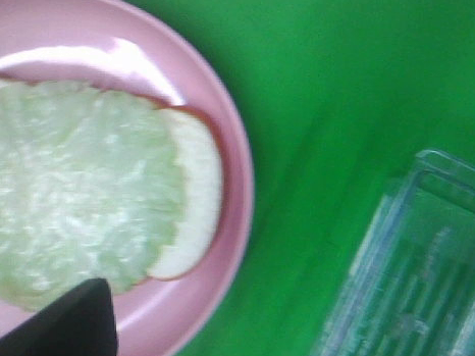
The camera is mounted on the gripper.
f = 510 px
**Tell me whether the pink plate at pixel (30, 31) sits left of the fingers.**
yes

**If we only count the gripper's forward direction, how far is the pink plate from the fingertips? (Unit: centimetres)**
Roughly 18.0 centimeters.

